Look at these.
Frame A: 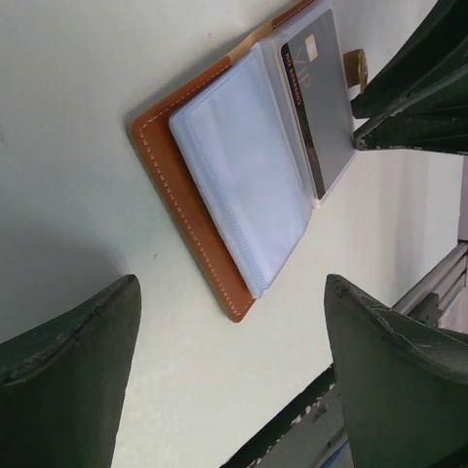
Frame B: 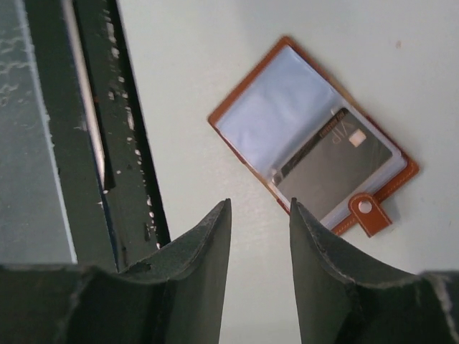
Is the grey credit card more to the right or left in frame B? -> right
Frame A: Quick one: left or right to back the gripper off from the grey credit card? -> left
